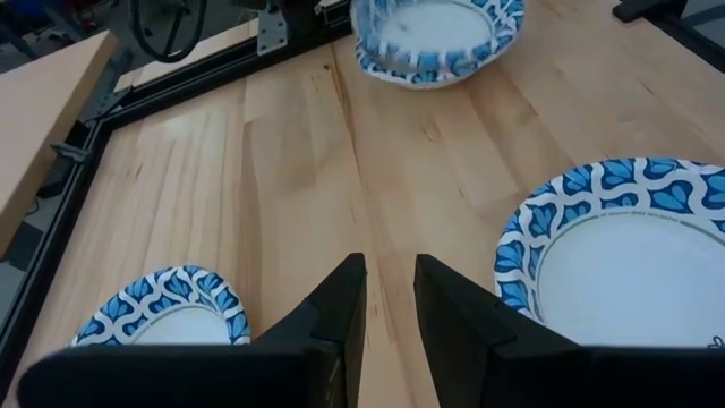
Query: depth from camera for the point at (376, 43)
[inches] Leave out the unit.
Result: 15.6
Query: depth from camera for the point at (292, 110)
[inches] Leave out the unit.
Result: 19.1
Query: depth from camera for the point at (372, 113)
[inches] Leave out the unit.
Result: 17.0
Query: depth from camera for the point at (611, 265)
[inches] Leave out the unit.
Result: 9.9
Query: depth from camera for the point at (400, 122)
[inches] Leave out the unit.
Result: 16.1
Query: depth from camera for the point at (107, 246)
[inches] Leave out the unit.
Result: 17.5
